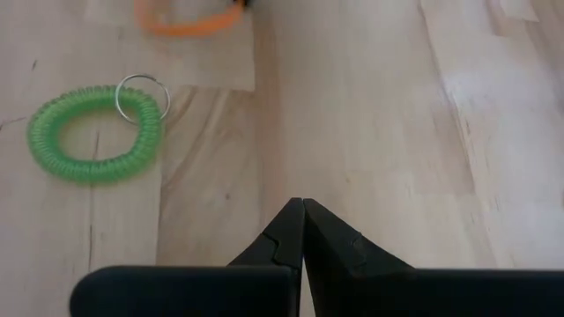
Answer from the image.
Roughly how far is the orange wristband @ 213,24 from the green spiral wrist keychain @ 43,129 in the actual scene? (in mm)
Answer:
105
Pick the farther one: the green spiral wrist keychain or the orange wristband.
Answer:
orange wristband
